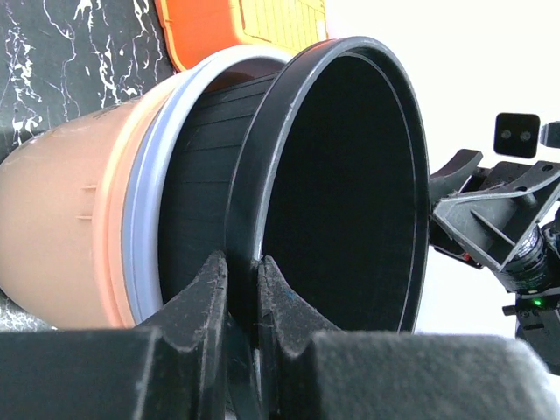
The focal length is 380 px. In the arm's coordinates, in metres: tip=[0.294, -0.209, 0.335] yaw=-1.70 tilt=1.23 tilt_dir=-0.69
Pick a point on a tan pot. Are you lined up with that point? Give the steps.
Tan pot: at (69, 207)
Spot straight below the gripper: (154, 253)
Offset right in the picture ≈ -0.005 m
Offset up in the picture ≈ 0.024 m
Picture right, in the arm's axes = (cos(yaw), sin(yaw)) = (cos(-1.70), sin(-1.70)) = (-0.129, -0.992)
Picture up, in the arm's axes = (-sin(yaw), cos(yaw)) = (0.992, -0.129)
Move = offset right × picture right + offset up × picture up = -0.005 × (-0.129, -0.992) + 0.024 × (0.992, -0.129) = (0.024, 0.002) m
Target = tip + move = (0.294, -0.209) + (0.024, 0.002) = (0.318, -0.207) m
Distance to move = √(0.024² + 0.002²) = 0.024 m
Lined up (within 0.02 m)? 0.024 ≥ 0.02, so no
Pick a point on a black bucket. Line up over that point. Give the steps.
Black bucket: at (296, 185)
Spot straight below the gripper: (154, 253)
Offset right in the picture ≈ 0.147 m
Offset up in the picture ≈ 0.046 m
Picture right, in the arm's axes = (cos(yaw), sin(yaw)) = (cos(-1.70), sin(-1.70)) = (-0.129, -0.992)
Picture up, in the arm's axes = (-sin(yaw), cos(yaw)) = (0.992, -0.129)
Move = offset right × picture right + offset up × picture up = 0.147 × (-0.129, -0.992) + 0.046 × (0.992, -0.129) = (0.027, -0.152) m
Target = tip + move = (0.294, -0.209) + (0.027, -0.152) = (0.321, -0.361) m
Distance to move = √(0.027² + (-0.152)²) = 0.154 m
Lined up already (within 0.02 m)? 0.154 ≥ 0.02, so no
